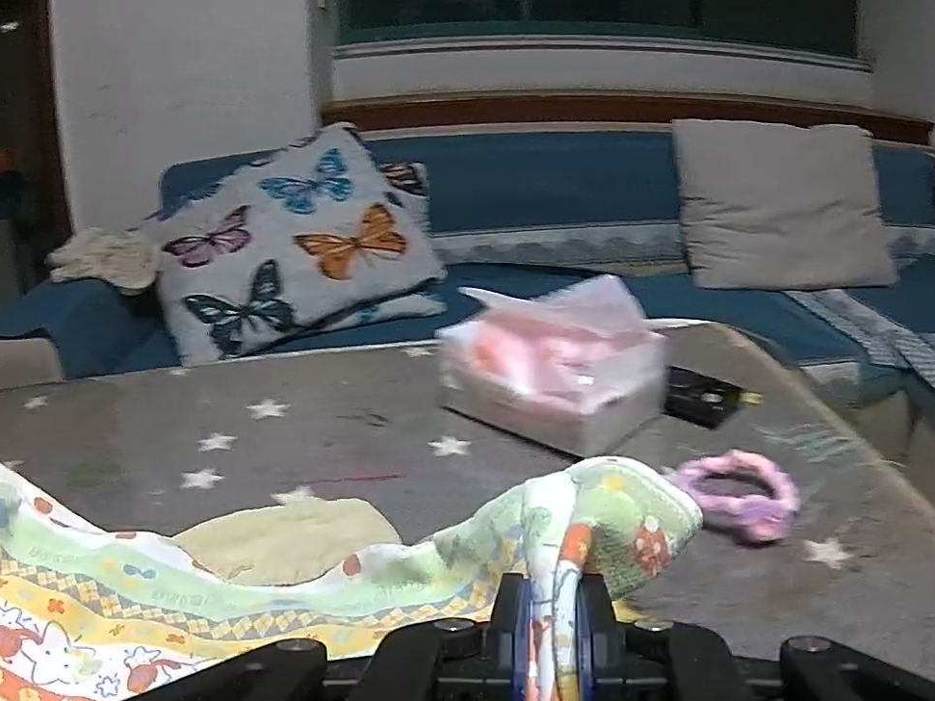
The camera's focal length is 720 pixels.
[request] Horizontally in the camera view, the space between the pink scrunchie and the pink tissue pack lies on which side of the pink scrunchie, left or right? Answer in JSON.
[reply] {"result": "left"}
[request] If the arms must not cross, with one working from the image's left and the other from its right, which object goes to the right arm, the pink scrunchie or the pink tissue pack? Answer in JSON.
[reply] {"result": "the pink scrunchie"}
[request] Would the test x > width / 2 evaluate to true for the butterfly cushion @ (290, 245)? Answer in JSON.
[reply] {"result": "no"}
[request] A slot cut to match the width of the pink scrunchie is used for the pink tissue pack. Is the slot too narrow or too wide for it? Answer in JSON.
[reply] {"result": "too narrow"}
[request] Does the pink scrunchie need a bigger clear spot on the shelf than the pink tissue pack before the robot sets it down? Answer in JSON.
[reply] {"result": "no"}
